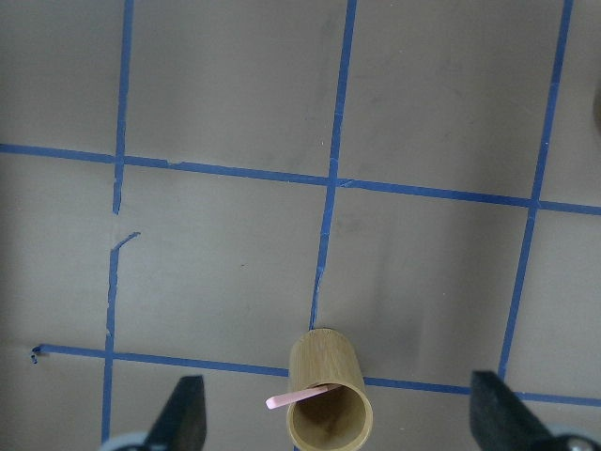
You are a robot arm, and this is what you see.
Give the depth of the spot at pixel (x=378, y=300) relative to the camera. Tell me briefly.
Depth: 525 millimeters.
Work out how far the spot at pixel (x=134, y=27) is from the camera's viewpoint. Tell me briefly.
Close to 478 millimeters.
Camera distance of the spot at pixel (x=348, y=85)? Answer in a sentence.
That's 487 millimeters.
